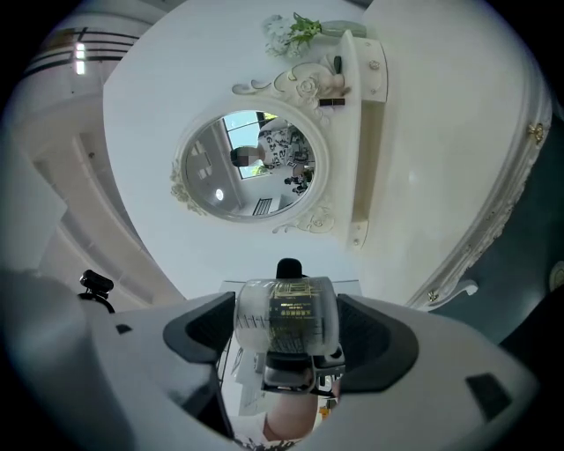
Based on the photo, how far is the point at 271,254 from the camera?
2.773ft

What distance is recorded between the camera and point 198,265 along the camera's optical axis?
1098mm

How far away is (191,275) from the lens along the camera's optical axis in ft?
4.207

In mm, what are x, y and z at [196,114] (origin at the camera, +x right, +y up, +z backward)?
(-306, 394, -333)

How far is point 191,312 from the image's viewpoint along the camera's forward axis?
2.41 inches

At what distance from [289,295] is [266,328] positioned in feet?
0.102

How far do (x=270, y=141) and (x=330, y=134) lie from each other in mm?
212

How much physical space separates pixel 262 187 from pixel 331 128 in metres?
0.365

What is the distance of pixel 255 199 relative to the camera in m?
0.623

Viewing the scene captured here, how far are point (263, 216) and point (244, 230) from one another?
0.130 m

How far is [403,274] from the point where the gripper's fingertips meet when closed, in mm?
364

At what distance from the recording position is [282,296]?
0.316 ft

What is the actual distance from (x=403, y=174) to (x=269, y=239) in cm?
65.0

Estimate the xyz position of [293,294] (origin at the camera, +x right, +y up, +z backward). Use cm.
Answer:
(0.7, -5.2, -9.6)

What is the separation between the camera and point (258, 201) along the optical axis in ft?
2.065

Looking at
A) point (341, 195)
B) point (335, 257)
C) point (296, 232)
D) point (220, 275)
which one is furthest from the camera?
point (220, 275)

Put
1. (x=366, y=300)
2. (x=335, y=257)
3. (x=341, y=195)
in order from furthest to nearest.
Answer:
(x=335, y=257)
(x=341, y=195)
(x=366, y=300)

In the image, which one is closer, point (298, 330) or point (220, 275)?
point (298, 330)

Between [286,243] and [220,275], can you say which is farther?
[220,275]

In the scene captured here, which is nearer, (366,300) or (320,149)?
(366,300)

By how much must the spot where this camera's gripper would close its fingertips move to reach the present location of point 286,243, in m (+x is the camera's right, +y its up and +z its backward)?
(0.025, -0.041, -0.651)

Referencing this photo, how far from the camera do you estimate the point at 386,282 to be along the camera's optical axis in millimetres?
358

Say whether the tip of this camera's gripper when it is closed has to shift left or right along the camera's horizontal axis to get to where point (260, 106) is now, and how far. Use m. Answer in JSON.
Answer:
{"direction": "left", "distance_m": 0.064}

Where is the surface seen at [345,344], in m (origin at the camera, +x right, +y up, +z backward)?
(0.048, -0.092, -0.078)

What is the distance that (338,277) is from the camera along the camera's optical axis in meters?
1.014

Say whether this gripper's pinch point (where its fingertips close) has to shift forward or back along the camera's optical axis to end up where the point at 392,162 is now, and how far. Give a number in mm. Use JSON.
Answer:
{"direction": "forward", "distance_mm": 162}

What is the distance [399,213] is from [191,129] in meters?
0.718
